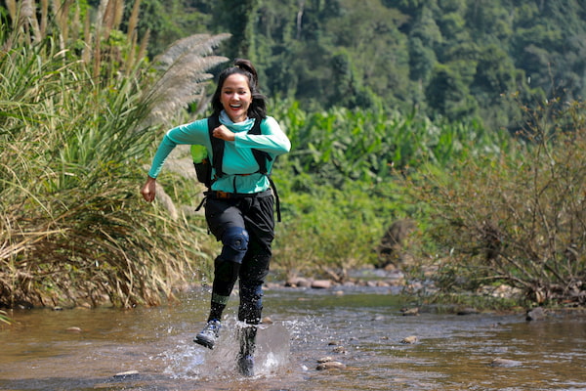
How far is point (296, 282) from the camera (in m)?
11.219
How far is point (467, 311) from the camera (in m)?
7.777
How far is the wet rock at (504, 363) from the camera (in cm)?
475.4
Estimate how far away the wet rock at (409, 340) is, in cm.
573.6
